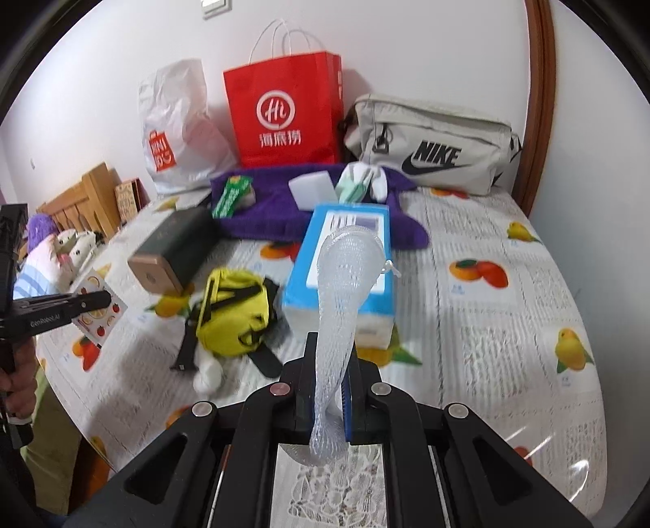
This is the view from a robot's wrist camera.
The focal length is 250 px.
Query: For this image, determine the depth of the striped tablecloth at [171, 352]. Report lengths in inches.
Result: I can't tell, because I don't see any striped tablecloth.
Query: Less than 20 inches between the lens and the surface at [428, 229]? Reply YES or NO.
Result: YES
